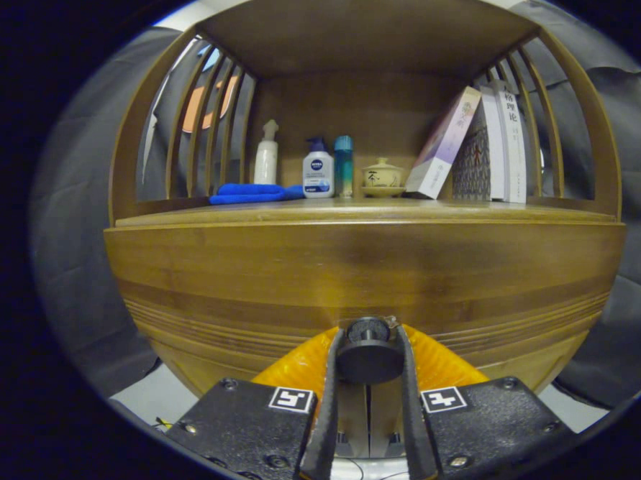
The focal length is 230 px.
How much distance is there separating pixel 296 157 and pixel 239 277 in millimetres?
420

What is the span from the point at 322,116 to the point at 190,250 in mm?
454

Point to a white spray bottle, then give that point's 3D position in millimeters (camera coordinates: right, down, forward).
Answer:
(265,154), at (-130, -210, 471)

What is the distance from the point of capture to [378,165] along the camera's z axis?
42.4 centimetres

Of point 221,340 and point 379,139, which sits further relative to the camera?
point 379,139

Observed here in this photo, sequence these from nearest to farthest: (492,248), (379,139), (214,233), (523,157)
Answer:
1. (492,248)
2. (214,233)
3. (523,157)
4. (379,139)

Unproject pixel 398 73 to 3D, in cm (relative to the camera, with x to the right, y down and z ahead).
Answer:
(15.1, -46.2, 39.0)

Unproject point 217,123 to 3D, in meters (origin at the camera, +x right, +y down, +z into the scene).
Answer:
(-0.215, -0.248, 0.357)

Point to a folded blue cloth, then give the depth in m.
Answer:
(252, 192), 0.399 m

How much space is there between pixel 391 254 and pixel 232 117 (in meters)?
0.467

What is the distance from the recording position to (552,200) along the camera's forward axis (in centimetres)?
18.7

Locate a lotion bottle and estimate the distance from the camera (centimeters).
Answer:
(318, 169), 46.5 centimeters

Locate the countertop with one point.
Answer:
(369,208)

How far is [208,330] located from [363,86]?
0.594 metres

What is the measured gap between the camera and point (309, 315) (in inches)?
6.57

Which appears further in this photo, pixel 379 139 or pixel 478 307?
pixel 379 139

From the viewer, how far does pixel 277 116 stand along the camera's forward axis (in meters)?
0.484

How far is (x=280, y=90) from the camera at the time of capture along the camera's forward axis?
0.457 metres

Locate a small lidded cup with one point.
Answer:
(383, 177)

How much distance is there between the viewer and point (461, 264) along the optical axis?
0.138 m

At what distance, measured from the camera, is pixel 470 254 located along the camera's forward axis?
13.6 centimetres

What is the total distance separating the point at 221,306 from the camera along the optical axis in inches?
7.12
